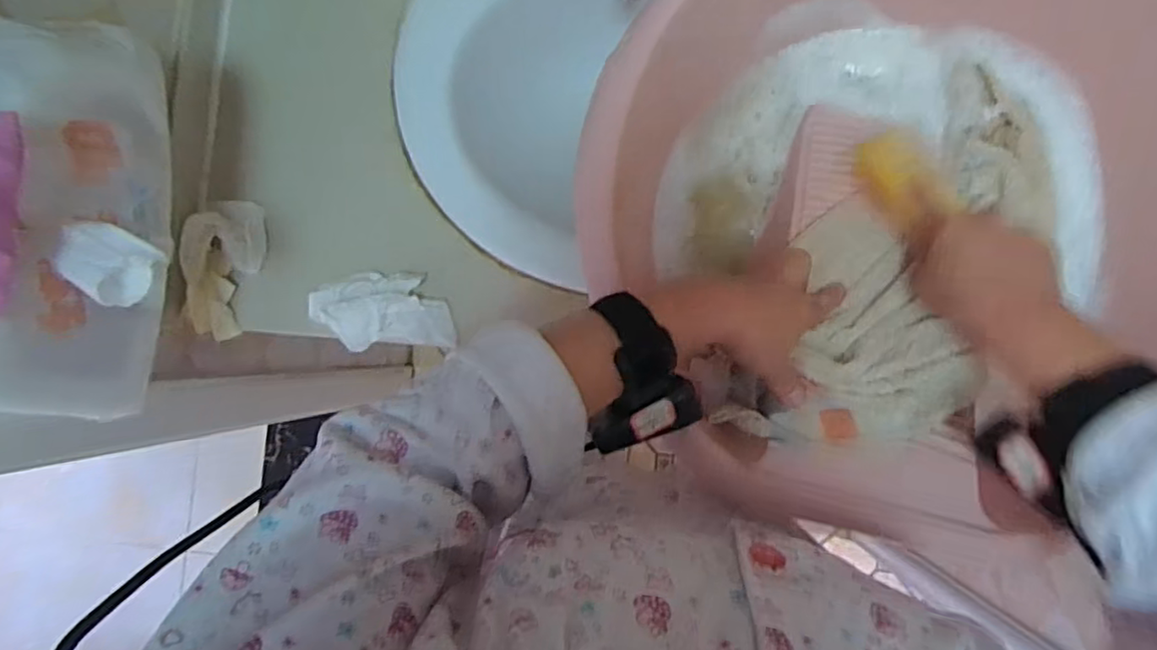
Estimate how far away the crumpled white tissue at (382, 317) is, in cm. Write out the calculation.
Edge pixels: (308, 313), (450, 311)
Physical size ≈ 13.3 cm
Size in pixels = √((450 − 308)² + (313 − 311)²) = 142 px
Focal length ≈ 660 px
Distance from the camera = focal length × physical size ÷ size in pixels = 660 × 13.3 ÷ 142 = 61.8 cm
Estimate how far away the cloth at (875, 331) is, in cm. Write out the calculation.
Edge pixels: (859, 196), (859, 435)
Physical size ≈ 17.9 cm
Size in pixels = 435 − 196 = 239 px
Distance from the camera = focal length × physical size ÷ size in pixels = 660 × 17.9 ÷ 239 = 49.4 cm
